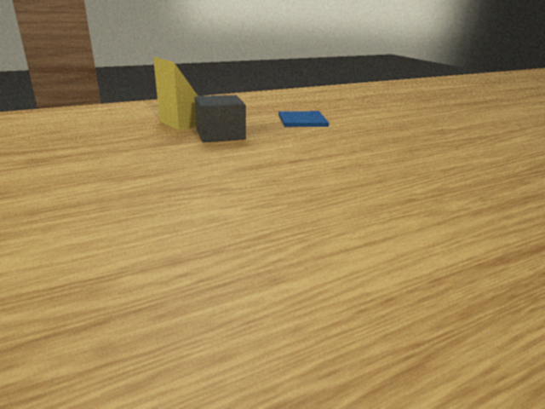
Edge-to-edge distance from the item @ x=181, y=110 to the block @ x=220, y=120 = 12 millimetres
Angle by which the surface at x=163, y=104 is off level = 90 degrees
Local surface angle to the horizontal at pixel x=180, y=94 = 89 degrees
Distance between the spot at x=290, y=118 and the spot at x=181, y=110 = 127 millimetres
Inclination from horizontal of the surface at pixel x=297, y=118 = 1 degree
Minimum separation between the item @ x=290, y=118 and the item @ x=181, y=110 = 76 millimetres
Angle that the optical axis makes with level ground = 27 degrees
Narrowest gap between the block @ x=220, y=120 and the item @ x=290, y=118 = 54 millimetres
